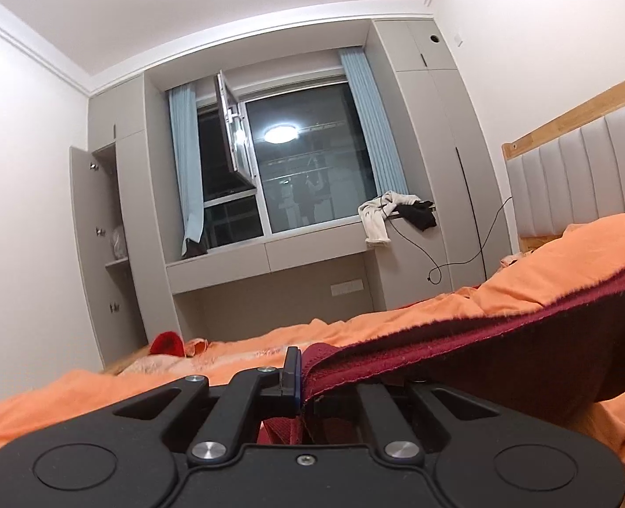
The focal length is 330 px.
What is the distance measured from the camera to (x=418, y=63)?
2160 mm

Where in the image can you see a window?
(303, 171)

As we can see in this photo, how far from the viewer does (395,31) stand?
2169mm

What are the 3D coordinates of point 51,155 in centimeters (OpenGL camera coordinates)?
(-176.7, 71.1, -165.9)

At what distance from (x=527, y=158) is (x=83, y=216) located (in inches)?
111.42

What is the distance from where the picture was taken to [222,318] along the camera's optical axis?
2622mm

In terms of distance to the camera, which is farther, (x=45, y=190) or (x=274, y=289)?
(x=274, y=289)

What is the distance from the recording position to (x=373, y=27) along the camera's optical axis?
2217 mm

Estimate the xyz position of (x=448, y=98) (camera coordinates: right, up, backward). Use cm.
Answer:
(102.3, 118.8, -214.9)

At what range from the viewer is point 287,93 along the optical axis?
287.1 centimetres

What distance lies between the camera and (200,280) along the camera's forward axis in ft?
6.956

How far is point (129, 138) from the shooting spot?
83.51 inches

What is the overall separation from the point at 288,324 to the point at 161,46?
2590 mm

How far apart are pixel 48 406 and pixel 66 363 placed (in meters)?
1.391

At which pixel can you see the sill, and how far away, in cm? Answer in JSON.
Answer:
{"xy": [310, 234], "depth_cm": 212.7}

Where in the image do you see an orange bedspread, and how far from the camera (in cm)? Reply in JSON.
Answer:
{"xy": [82, 395], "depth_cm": 58.9}

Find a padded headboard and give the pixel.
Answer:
(589, 171)

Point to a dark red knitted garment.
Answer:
(457,347)

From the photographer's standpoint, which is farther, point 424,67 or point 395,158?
point 395,158

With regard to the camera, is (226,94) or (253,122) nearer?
(226,94)

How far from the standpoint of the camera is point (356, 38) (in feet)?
8.025

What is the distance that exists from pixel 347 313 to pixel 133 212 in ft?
5.991
